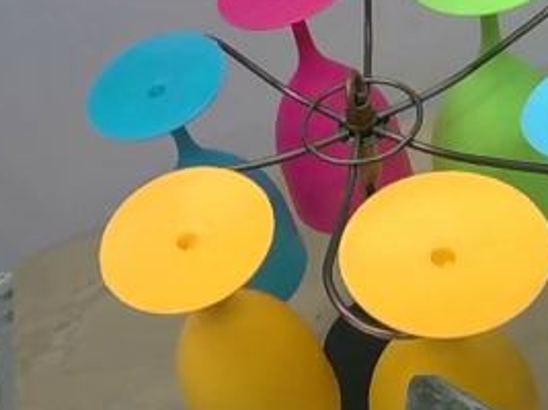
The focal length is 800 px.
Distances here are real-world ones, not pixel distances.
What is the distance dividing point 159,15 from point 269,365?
403 millimetres

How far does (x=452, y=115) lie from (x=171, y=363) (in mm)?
365

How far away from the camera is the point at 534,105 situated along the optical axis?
0.336m

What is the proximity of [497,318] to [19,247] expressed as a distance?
650 mm

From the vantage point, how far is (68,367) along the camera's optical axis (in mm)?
728

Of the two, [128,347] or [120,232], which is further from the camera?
[128,347]

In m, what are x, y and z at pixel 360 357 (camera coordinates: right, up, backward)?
(0.068, -0.122, -0.635)

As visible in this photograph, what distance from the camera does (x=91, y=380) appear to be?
712 mm

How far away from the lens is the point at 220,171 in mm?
347

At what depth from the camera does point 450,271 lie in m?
0.292

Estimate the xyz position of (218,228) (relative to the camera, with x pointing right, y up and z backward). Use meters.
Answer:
(-0.023, -0.010, -0.332)

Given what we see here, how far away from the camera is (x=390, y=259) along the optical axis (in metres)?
0.301

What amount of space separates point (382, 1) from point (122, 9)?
0.774ft

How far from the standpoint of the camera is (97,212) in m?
0.821

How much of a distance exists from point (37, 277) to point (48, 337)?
0.268 ft

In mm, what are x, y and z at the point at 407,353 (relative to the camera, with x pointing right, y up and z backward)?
(56, -64, -342)

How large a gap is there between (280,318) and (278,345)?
0.046 feet

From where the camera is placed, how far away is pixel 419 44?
78.7 centimetres

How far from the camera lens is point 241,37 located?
73.4 centimetres
